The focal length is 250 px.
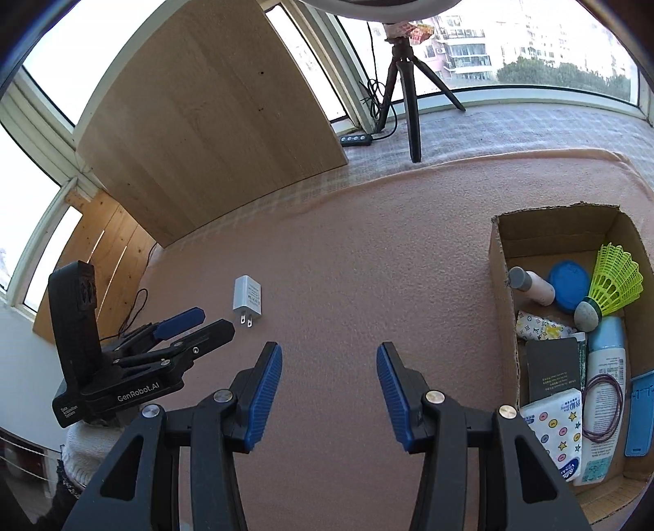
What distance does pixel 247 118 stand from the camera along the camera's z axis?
1.073 ft

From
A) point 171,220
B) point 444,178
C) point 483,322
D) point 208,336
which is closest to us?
point 208,336

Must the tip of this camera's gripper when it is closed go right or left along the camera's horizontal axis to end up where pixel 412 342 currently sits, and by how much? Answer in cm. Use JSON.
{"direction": "right", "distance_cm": 7.6}

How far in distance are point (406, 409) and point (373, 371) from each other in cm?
15.9

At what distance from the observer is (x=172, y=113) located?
0.305 metres

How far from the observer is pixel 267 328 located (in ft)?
0.990

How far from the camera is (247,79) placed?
10.73 inches

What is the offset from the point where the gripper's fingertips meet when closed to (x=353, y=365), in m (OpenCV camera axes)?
(0.023, 0.043, 0.104)

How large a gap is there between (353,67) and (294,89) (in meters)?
0.116

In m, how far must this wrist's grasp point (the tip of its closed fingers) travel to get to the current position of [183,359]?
0.101

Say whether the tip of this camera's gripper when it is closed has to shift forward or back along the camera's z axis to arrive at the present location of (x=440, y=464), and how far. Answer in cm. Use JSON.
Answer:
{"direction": "back", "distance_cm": 8.3}

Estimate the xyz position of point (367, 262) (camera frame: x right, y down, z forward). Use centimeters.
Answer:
(4.4, -2.4, 28.1)

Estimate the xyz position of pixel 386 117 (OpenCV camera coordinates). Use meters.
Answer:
(0.101, -0.291, 0.364)

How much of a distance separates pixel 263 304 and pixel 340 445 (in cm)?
19.9

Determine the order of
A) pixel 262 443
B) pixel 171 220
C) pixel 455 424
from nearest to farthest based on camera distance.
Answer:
pixel 455 424 < pixel 262 443 < pixel 171 220

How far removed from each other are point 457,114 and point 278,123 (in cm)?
32.1

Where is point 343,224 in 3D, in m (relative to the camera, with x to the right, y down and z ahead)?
(0.020, -0.078, 0.324)

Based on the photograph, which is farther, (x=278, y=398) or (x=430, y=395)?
(x=278, y=398)

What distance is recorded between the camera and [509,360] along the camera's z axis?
139 millimetres

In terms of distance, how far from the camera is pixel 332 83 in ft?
1.182

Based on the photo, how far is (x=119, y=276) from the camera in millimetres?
531

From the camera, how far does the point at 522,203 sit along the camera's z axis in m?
0.220

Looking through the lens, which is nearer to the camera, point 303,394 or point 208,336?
point 208,336

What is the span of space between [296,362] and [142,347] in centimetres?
16.3

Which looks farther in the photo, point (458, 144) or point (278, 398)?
point (458, 144)

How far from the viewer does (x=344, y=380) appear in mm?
230

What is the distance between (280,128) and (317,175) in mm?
108
